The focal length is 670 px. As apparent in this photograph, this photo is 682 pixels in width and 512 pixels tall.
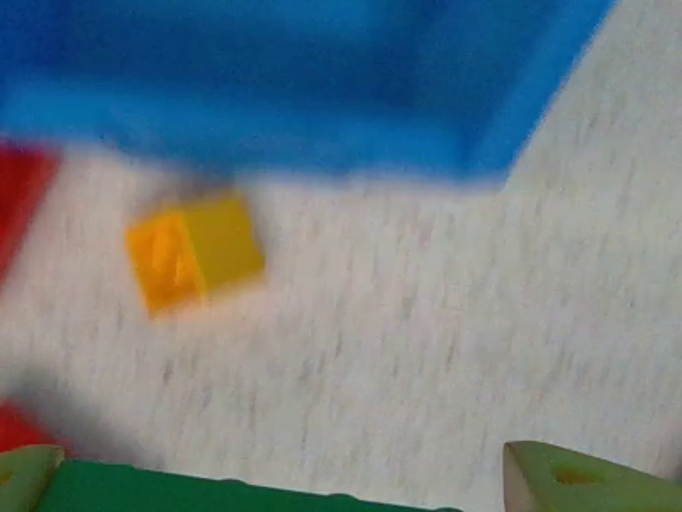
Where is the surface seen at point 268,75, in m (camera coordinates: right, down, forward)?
(-0.026, -0.064, 0.234)

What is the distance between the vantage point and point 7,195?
0.648ft

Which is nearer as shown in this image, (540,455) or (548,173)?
(540,455)

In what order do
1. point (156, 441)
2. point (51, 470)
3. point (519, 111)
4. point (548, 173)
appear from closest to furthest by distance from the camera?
point (51, 470), point (519, 111), point (156, 441), point (548, 173)

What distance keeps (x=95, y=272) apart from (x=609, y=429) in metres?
0.196

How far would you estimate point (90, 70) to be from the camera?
0.223 meters

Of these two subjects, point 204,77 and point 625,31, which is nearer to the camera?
point 204,77

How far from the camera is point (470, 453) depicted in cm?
24.7

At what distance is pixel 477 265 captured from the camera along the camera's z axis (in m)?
0.249

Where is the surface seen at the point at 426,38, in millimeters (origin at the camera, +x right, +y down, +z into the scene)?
(30, -77, 236)

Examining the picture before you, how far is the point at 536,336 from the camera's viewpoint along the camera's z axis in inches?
9.95

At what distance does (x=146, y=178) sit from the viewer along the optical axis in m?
0.228

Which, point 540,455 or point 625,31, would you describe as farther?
point 625,31

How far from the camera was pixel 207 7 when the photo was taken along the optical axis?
0.231 m

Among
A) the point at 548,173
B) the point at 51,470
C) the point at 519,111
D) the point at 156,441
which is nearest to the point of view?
the point at 51,470

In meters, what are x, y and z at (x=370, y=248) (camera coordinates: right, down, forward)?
(0.010, -0.003, 0.242)

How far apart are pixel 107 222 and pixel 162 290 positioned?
0.106ft

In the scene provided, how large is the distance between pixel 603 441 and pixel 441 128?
141 mm

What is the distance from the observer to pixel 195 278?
21.1 cm

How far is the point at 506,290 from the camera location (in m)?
0.251

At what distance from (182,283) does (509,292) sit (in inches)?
4.70

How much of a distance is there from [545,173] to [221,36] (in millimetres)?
130
